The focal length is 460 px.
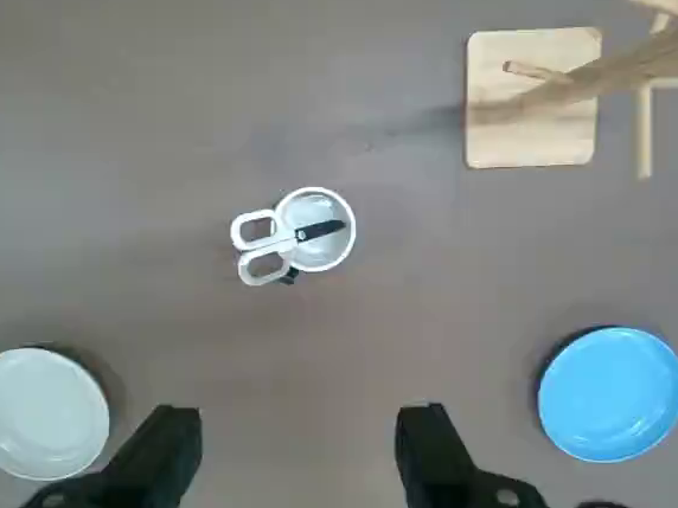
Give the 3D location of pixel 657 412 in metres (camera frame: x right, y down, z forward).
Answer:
(0.444, 0.222, 0.634)

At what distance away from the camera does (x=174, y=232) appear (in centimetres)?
60.5

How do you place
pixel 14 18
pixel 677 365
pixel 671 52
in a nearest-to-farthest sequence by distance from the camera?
pixel 671 52, pixel 14 18, pixel 677 365

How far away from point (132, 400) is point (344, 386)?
0.306m

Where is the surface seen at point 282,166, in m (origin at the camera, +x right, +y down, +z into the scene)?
(-0.072, -0.112, 0.593)

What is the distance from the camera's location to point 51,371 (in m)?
0.627

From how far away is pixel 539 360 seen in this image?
638 millimetres

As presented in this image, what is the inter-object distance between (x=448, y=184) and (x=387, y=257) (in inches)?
4.87

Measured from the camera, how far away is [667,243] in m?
0.612

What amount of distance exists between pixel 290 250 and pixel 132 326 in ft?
0.878

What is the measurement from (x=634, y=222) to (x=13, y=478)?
0.957 meters

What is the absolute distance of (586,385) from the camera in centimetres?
63.7

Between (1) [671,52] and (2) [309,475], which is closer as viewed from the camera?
(1) [671,52]

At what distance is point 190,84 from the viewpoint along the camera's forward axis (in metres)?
0.575

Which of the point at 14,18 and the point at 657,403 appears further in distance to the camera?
the point at 657,403

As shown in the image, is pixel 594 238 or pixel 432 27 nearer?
pixel 432 27

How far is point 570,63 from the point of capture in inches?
22.21

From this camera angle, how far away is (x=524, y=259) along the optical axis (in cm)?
61.5

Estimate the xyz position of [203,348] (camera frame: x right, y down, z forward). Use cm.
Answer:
(-18.9, 13.3, 63.2)

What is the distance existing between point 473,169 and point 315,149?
204mm

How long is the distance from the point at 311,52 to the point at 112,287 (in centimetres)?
40.5

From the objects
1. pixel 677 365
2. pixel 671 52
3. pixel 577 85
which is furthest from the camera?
pixel 677 365

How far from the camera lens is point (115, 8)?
0.560 m
